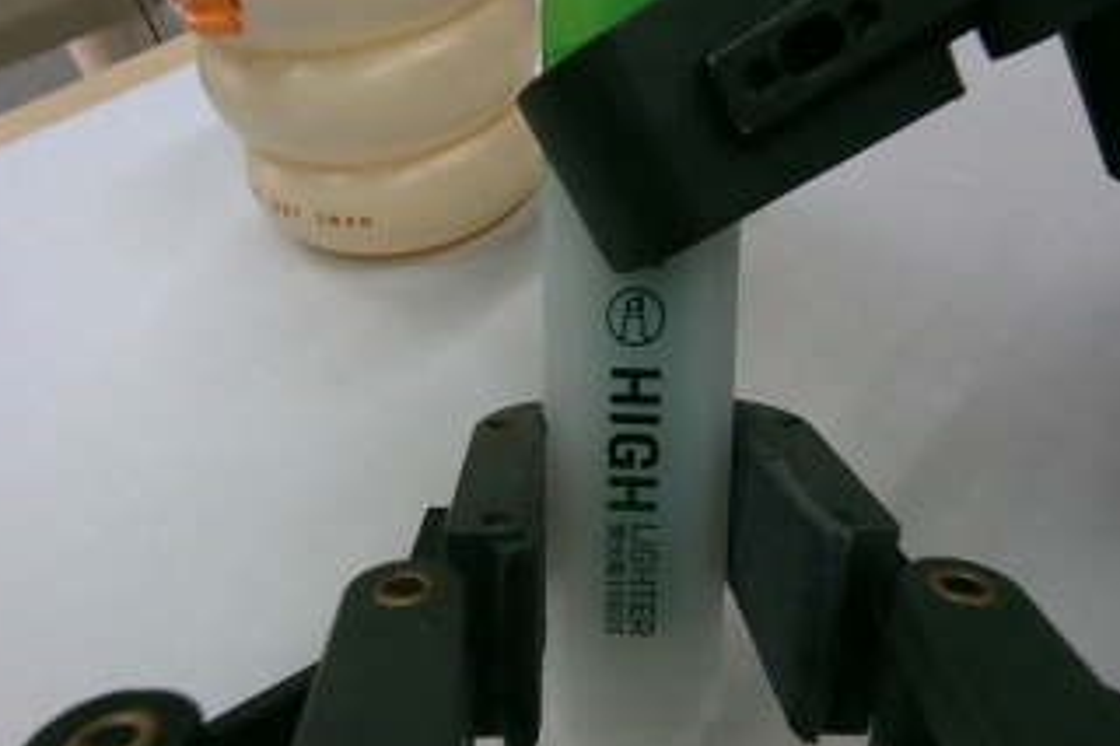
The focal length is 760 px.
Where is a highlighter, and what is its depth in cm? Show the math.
Pixel: (642, 520)
Edges: (547, 460), (729, 460)
Apparent size = 729 - 547 = 182 px
True size ≈ 2.3 cm
Distance from the camera = focal length × true size / apparent size = 760 × 2.3 / 182 = 9.6 cm
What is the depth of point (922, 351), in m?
0.201
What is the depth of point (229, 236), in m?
0.270
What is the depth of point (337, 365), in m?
0.219
